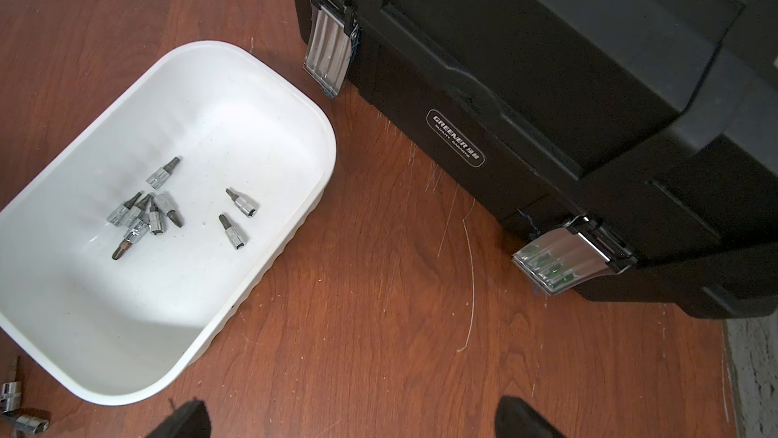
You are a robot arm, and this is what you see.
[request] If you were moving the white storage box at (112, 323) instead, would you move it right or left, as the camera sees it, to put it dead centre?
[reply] Right.
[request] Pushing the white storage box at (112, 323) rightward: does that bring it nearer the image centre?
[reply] Yes.
